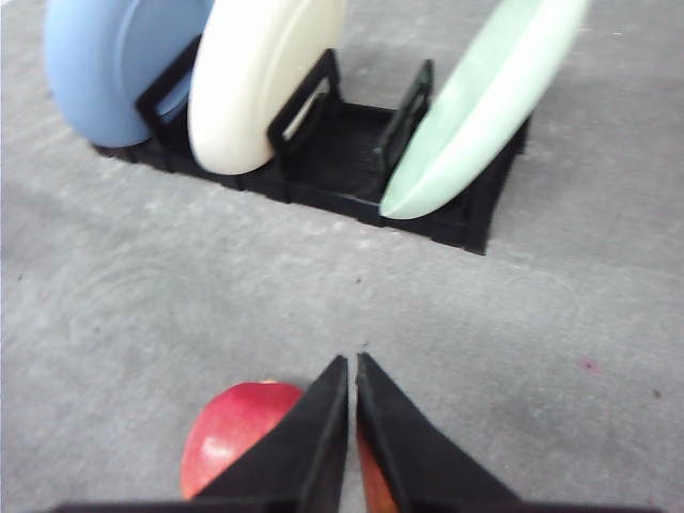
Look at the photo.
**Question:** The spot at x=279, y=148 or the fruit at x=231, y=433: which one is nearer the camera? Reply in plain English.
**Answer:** Looking at the spot at x=279, y=148 and the fruit at x=231, y=433, the camera sits closer to the fruit at x=231, y=433.

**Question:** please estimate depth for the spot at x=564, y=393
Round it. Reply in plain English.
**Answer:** In camera coordinates, the spot at x=564, y=393 has a depth of 29 cm.

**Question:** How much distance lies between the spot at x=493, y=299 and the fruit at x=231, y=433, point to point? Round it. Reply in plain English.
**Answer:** From the spot at x=493, y=299 to the fruit at x=231, y=433 it is 19 cm.

